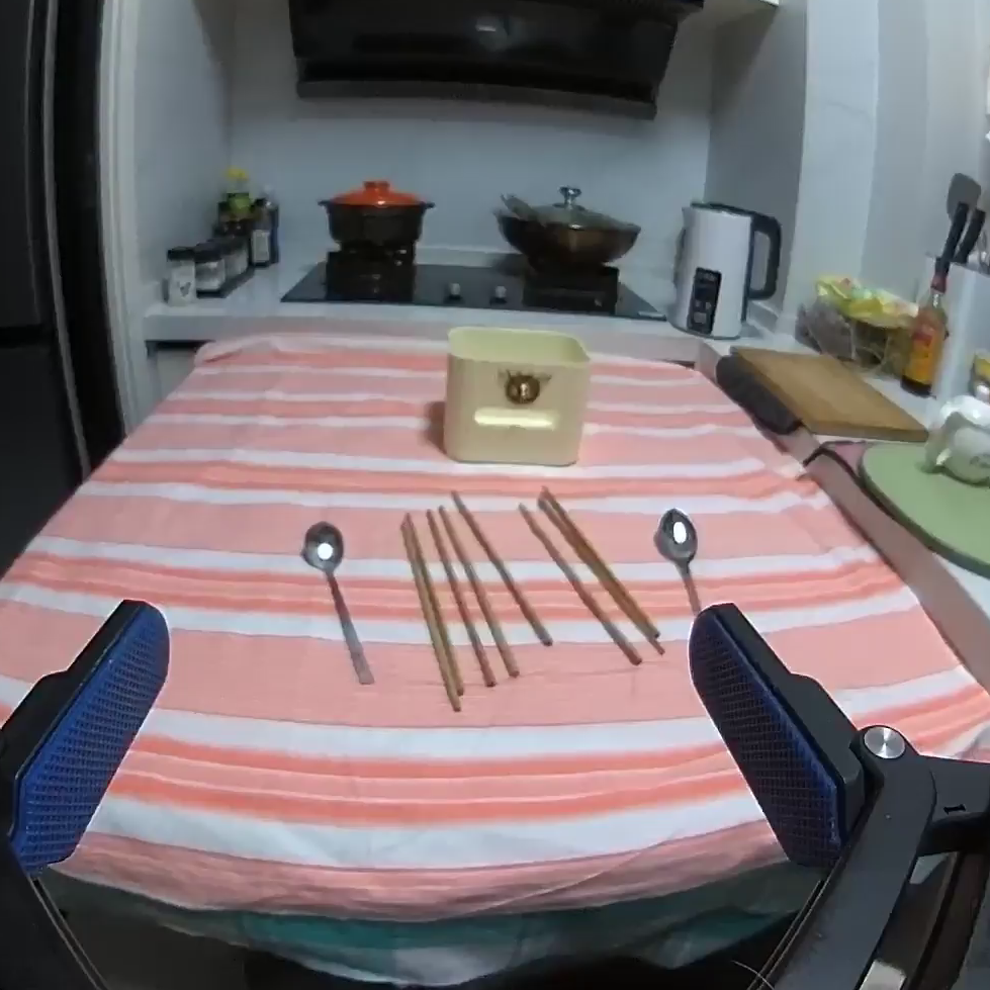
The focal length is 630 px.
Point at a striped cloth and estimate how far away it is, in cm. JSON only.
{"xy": [304, 812], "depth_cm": 30.3}
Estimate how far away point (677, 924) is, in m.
0.29
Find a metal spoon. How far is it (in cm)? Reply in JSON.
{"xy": [321, 547], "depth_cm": 52.7}
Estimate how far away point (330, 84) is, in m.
1.36
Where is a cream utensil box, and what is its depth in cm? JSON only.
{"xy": [518, 387], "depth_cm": 67.7}
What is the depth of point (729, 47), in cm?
122.0
